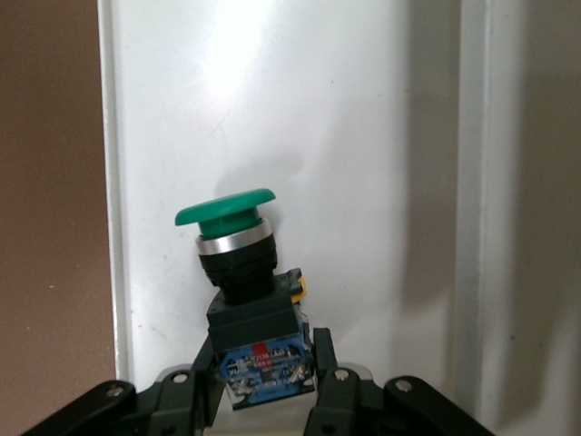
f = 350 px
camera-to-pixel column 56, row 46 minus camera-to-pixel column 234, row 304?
10.4 cm
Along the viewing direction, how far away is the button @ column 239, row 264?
12.8 cm
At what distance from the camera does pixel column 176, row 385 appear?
11.3 cm
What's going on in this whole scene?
Two black gripper fingers reach in from the bottom and hold a push-button switch with a green cap, a silver collar and a black body with a blue and red section at its base. Behind it is a shiny white surface with a raised edge, with light glaring off the top and soft shadows on the right. A plain brown surface runs down the left side.
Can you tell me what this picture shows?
A black gripper is holding a push-button switch with a green mushroom-shaped top against a glossy white background.
